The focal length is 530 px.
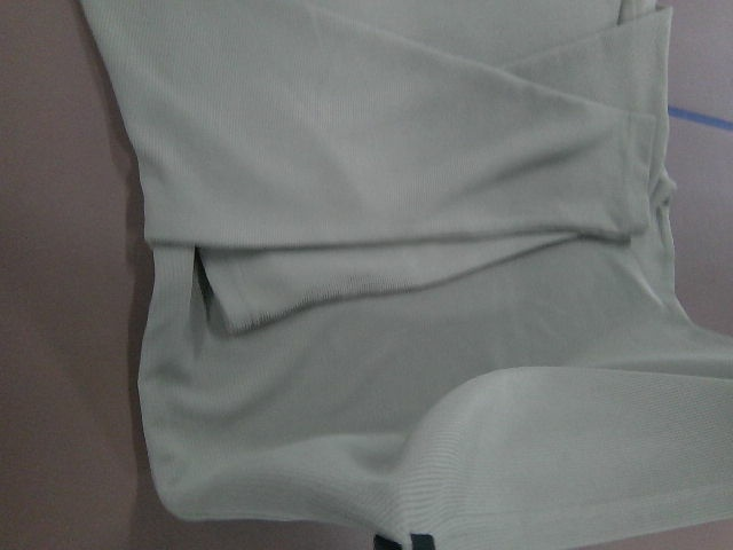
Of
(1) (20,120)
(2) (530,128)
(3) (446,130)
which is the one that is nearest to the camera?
(1) (20,120)

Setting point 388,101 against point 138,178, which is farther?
point 388,101

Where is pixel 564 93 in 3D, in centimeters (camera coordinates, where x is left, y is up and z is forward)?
(-16.7, 15.6, 45.1)

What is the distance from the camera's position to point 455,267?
0.406 m

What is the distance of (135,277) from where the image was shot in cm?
32.2

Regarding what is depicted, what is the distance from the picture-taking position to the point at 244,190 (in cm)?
33.4

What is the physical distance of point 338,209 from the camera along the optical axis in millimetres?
361

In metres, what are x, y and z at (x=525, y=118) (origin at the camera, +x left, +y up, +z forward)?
(-0.129, 0.130, 0.435)

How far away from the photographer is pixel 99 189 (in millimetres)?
315

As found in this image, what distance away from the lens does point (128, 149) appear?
1.045ft

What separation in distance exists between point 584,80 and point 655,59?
0.310 feet

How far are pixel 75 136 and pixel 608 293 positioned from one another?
0.428 meters

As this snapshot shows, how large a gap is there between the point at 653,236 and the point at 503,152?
0.192 meters

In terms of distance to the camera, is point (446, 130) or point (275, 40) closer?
point (275, 40)

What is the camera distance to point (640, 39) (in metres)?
0.494

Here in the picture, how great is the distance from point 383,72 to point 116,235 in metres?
0.210

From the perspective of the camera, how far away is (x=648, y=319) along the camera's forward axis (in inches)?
18.56

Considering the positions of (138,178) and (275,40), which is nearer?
(138,178)

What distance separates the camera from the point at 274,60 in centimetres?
34.4

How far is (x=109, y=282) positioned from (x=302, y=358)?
127 millimetres

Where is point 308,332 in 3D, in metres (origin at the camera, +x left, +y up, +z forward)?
(0.039, -0.036, 0.354)

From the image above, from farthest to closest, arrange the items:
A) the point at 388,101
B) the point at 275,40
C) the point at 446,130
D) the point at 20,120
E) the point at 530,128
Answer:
the point at 530,128 > the point at 446,130 > the point at 388,101 > the point at 275,40 > the point at 20,120

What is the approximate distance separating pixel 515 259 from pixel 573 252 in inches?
2.46
